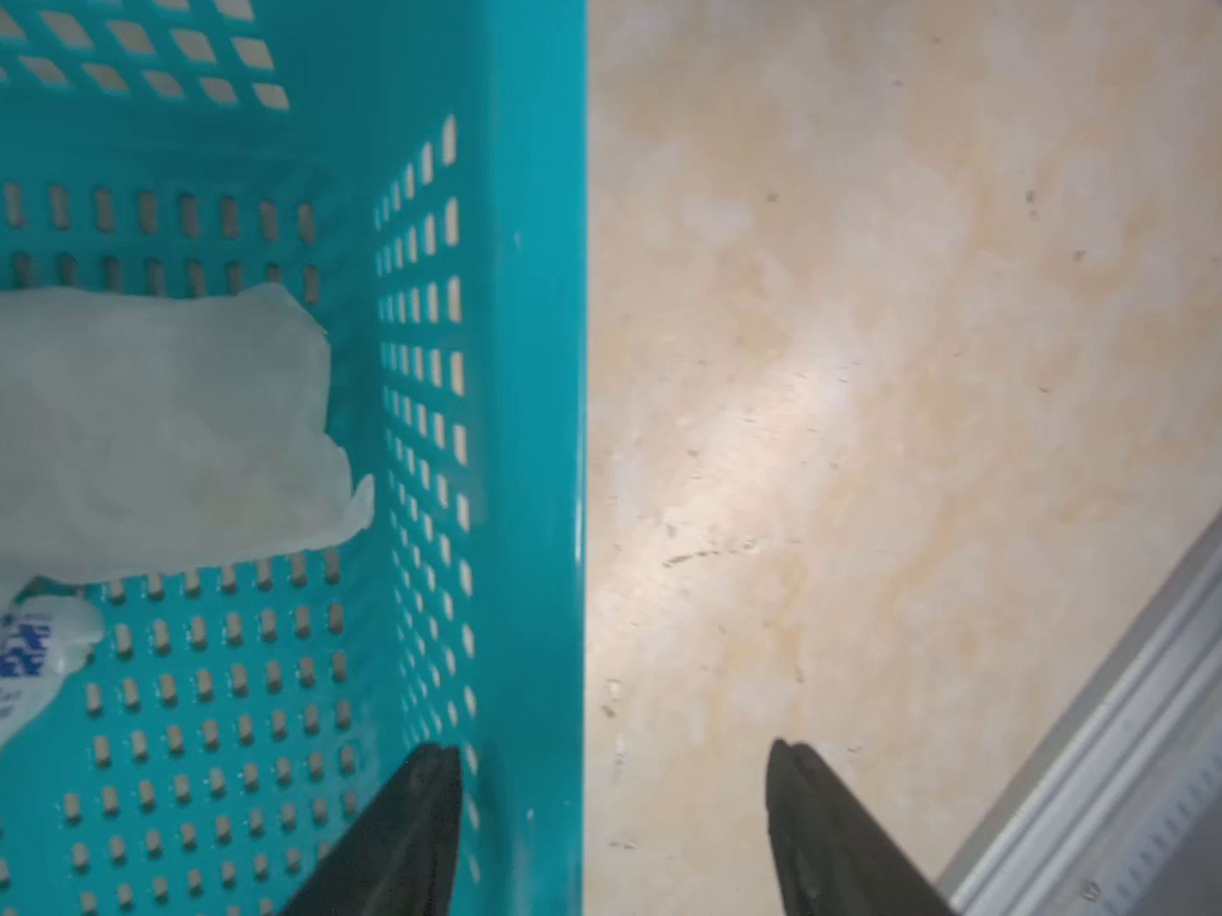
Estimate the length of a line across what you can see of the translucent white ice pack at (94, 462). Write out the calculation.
Actual size ≈ 5.8 cm
Edge pixels: (78, 291), (106, 578)
Apparent size = √((106 − 78)² + (578 − 291)²) = 288 px
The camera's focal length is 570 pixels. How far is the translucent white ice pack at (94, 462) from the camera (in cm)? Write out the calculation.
Distance = focal length × actual size / apparent size = 570 × 5.8 / 288 = 11.5 cm
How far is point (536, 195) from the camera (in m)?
0.06
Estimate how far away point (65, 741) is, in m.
0.14
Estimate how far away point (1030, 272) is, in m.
0.23
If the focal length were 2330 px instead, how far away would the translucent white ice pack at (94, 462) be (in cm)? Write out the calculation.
Distance = focal length × actual size / apparent size = 2330 × 5.8 / 288 = 46.9 cm
